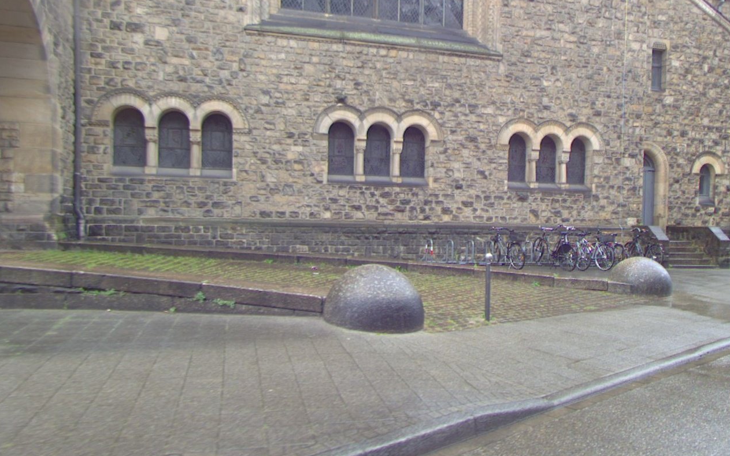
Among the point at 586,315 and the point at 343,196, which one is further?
the point at 343,196

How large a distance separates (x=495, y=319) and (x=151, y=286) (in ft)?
15.2

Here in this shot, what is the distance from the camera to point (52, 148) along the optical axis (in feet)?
41.0

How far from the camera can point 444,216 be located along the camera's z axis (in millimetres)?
16093

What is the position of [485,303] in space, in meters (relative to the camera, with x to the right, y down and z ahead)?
(1.94, 1.17, 9.13)

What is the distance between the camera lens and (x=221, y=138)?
15.1m

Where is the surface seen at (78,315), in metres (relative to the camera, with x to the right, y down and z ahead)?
(-3.43, 1.02, 7.10)

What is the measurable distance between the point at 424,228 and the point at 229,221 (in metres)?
5.20

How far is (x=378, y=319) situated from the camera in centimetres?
675

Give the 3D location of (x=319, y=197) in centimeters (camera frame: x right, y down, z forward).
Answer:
(-119, -77, 1532)

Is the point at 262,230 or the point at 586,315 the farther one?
the point at 262,230

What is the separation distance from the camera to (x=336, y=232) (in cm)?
1532

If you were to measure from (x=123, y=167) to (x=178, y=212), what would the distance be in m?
1.71

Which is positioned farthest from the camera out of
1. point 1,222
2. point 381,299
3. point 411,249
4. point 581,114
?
point 581,114

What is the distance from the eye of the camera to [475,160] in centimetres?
1625

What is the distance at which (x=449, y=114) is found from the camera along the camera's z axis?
633 inches

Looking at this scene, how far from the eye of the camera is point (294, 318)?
7211 mm

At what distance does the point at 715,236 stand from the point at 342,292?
49.0 feet

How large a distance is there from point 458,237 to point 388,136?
3.40 meters

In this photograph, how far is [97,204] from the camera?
14.2 m

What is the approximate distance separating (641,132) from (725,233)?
3899 mm

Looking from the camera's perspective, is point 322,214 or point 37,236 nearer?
point 37,236

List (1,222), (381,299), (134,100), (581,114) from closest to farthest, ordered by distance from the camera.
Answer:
1. (381,299)
2. (1,222)
3. (134,100)
4. (581,114)
